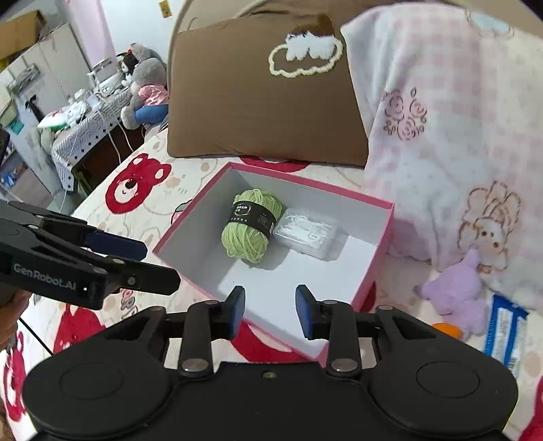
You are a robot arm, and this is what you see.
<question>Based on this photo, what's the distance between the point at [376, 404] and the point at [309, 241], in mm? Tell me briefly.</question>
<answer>Straight-line distance, the point at [376, 404] to the point at [309, 241]: 344mm.</answer>
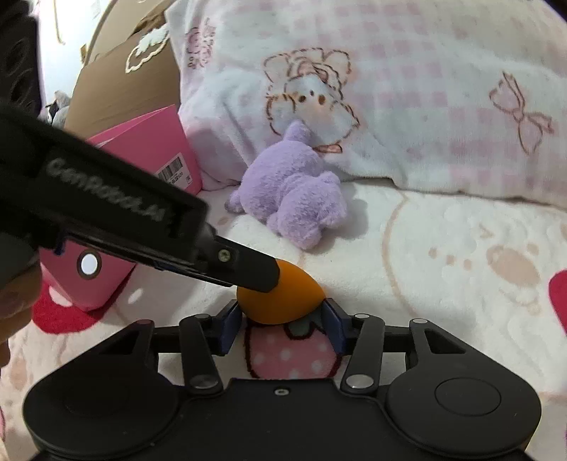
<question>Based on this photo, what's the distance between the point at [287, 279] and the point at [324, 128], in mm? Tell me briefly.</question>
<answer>Straight-line distance, the point at [287, 279] to the point at [324, 128]: 154mm.</answer>
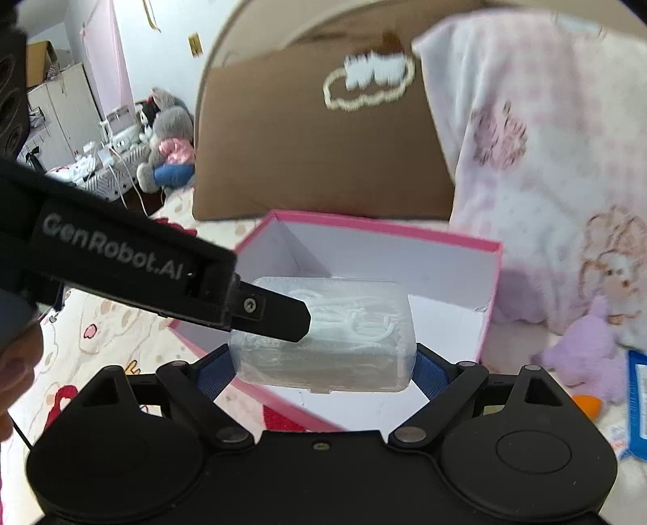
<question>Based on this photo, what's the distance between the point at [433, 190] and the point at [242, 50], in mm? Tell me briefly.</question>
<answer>Straight-line distance, the point at [433, 190] to the point at [242, 50]: 629mm.</answer>
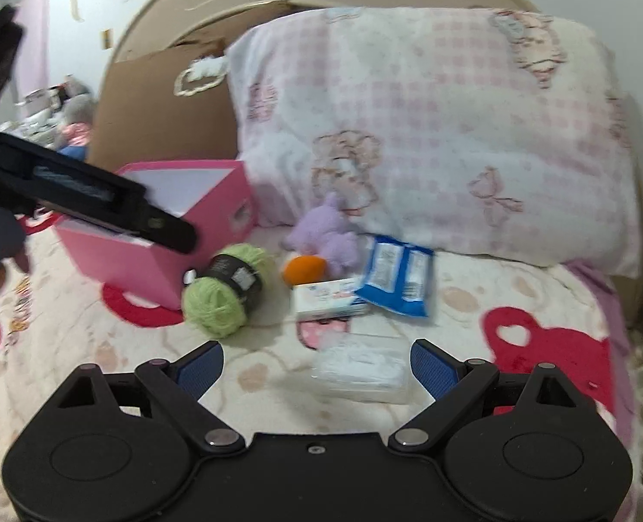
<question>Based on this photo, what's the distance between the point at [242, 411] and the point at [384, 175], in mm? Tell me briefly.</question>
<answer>Straight-line distance, the point at [242, 411] to the point at [384, 175]: 342mm.</answer>
